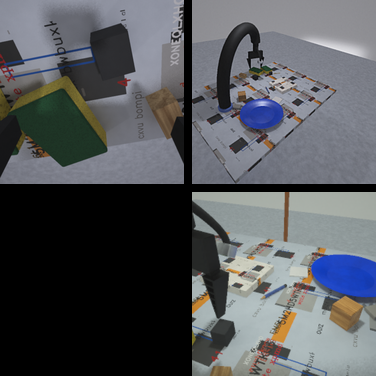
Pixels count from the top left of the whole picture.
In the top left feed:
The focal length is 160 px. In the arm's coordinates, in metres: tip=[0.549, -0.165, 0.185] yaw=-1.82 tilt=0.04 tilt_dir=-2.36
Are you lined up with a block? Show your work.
Block: pixel (112, 51)
Going straight down, the gripper lands at: (95, 62)
Offset right in the image ≈ 0.015 m
Offset up in the image ≈ 0.026 m
Image right, in the arm's axes = (cos(yaw), sin(yaw)) = (cos(-1.82), sin(-1.82)) = (-0.247, -0.969)
Image up, in the arm's axes = (-sin(yaw), cos(yaw)) = (0.969, -0.247)
Move = offset right * image right + offset up * image up = 0.015 * (-0.247, -0.969) + 0.026 * (0.969, -0.247) = (0.021, -0.021) m
Goal = tip + move = (0.549, -0.165) + (0.021, -0.021) = (0.570, -0.186) m
Length of the move = sqrt(0.021^2 + (-0.021)^2) = 0.030 m
Lined up (within 0.02 m)? 0.030 >= 0.02, so no
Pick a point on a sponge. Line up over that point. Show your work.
Sponge: pixel (61, 122)
Going straight down, the gripper lands at: (95, 62)
Offset right in the image ≈ -0.040 m
Offset up in the image ≈ -0.060 m
Image right, in the arm's axes = (cos(yaw), sin(yaw)) = (cos(-1.82), sin(-1.82)) = (-0.247, -0.969)
Image up, in the arm's axes = (-sin(yaw), cos(yaw)) = (0.969, -0.247)
Move = offset right * image right + offset up * image up = -0.040 * (-0.247, -0.969) + (-0.060) * (0.969, -0.247) = (-0.048, 0.054) m
Goal = tip + move = (0.549, -0.165) + (-0.048, 0.054) = (0.501, -0.111) m
Length of the move = sqrt((-0.048)^2 + 0.054^2) = 0.072 m
Lined up before moving (within 0.02 m)? 0.072 >= 0.02, so no
